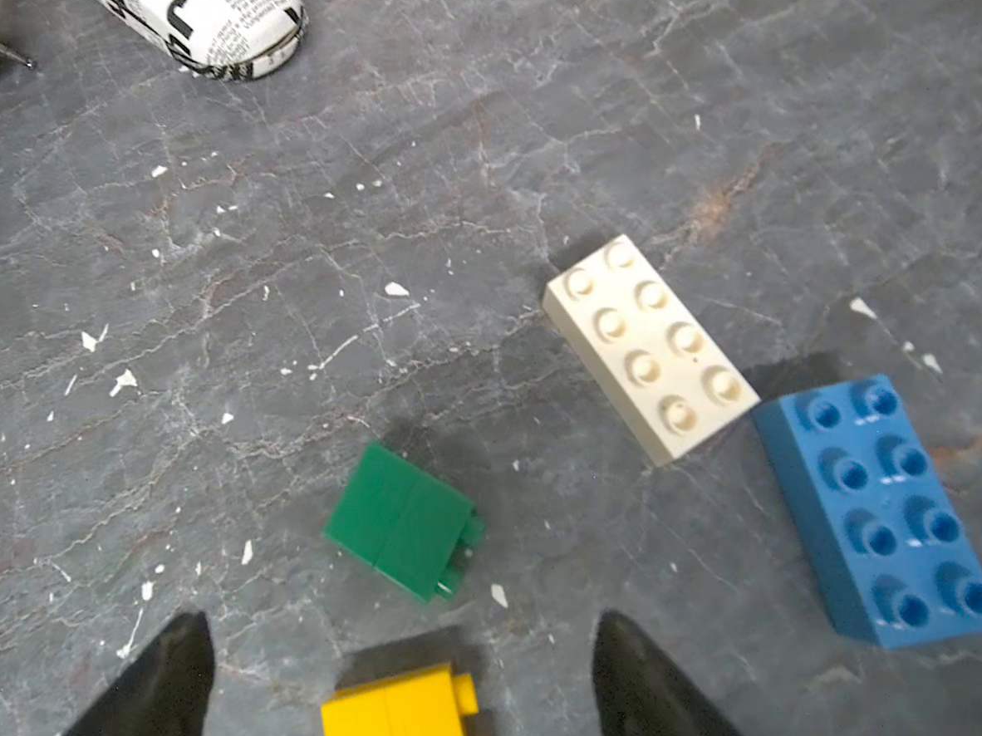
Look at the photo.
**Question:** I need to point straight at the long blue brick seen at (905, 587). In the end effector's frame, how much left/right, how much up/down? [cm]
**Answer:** Right: 13.0 centimeters, down: 3.7 centimeters

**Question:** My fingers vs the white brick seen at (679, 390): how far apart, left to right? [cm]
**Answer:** Right: 8.2 centimeters

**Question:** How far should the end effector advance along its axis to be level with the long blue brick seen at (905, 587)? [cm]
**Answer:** 4.1 centimeters

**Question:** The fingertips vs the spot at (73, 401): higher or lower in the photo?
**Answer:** Lower

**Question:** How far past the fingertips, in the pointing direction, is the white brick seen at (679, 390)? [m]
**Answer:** 0.082 meters

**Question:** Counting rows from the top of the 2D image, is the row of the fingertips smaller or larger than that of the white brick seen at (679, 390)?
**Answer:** Larger

